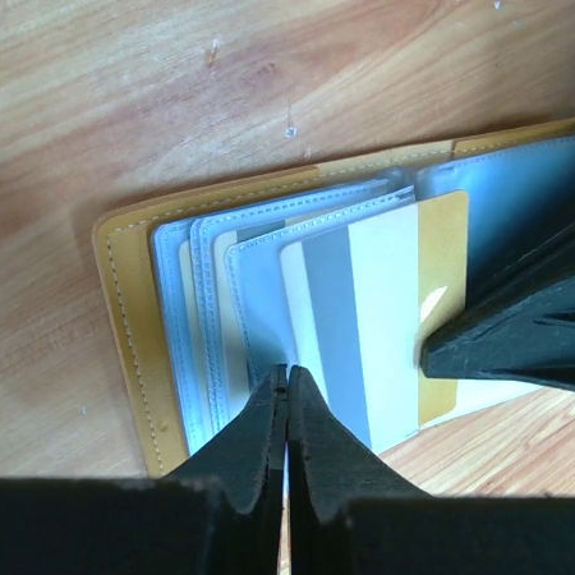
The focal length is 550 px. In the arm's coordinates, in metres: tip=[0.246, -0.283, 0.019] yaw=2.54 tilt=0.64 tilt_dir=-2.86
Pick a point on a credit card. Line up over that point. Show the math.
Credit card: at (378, 318)
Where the gripper would land: (265, 354)
Error right in the image: about 0.029 m
Error up in the image: about 0.013 m
Image right, in the arm's axes = (cos(yaw), sin(yaw)) = (cos(2.54), sin(2.54)) = (-0.824, 0.566)
Image up, in the arm's axes = (-sin(yaw), cos(yaw)) = (-0.566, -0.824)
Move = error right * image right + error up * image up = 0.029 * (-0.824, 0.566) + 0.013 * (-0.566, -0.824) = (-0.031, 0.006) m
Target = tip + move = (0.246, -0.283) + (-0.031, 0.006) = (0.215, -0.277) m
Distance to move = sqrt((-0.031)^2 + 0.006^2) = 0.032 m
Already lined up (within 0.02 m)? 0.032 >= 0.02, so no
